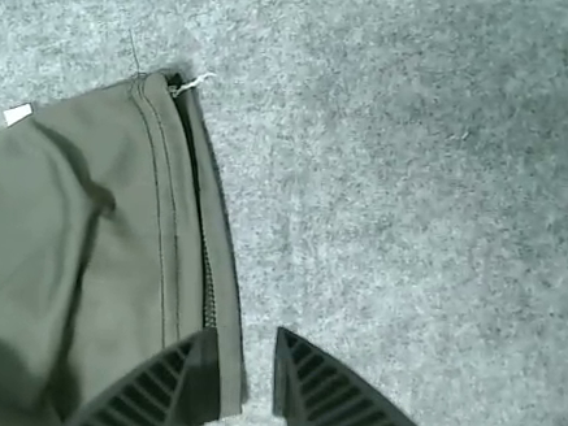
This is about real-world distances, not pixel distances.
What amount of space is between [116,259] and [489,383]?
17.2 cm

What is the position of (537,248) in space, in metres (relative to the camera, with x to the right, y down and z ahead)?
(0.105, 0.015, 0.250)

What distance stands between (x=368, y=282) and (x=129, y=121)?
0.128m

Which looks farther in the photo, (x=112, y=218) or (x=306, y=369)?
(x=112, y=218)

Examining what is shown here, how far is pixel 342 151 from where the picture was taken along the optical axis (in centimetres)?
25.8

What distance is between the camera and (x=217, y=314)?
26.2 centimetres

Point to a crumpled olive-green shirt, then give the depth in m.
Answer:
[9,272], 0.261 m

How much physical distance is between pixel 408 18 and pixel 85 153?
0.152m

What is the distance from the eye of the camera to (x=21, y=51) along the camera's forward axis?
273mm

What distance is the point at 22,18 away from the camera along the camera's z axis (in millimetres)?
273

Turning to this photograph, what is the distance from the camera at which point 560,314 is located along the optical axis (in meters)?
0.250

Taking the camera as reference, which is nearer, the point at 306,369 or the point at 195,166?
the point at 306,369

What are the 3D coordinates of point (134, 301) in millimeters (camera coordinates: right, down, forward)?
(-68, 41, 263)

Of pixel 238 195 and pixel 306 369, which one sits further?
pixel 238 195

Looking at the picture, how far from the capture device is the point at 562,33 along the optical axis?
0.248 m

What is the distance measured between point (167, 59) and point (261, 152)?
0.060m

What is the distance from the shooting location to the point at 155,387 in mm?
109

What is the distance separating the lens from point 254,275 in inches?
10.35
